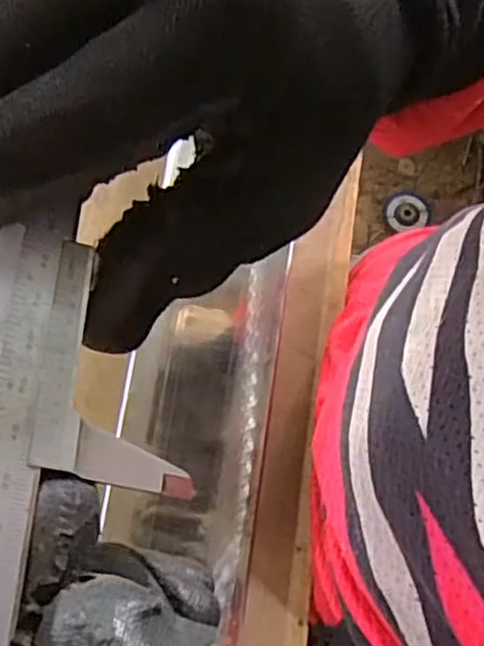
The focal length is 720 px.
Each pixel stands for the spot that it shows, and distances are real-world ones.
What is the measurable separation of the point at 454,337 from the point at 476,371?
0.023m

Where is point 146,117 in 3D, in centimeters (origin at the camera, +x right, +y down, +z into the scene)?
(-2.0, -4.2, 14.5)

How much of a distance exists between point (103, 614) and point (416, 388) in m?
0.207

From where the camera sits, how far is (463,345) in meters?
0.301

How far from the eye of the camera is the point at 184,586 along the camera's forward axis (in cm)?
18.2

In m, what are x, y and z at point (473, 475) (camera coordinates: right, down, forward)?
(0.082, 0.054, 0.269)

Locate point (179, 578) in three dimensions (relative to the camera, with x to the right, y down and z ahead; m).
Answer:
(-0.016, 0.064, 0.183)

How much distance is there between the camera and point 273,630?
1.673 ft

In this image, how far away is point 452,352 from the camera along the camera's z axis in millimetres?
305

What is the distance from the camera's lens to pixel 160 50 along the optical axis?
139 mm

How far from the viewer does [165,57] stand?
0.459 ft

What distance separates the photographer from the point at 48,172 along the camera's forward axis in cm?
14.6

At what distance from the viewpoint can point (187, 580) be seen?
18.4 cm

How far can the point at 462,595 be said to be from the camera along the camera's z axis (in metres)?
0.280
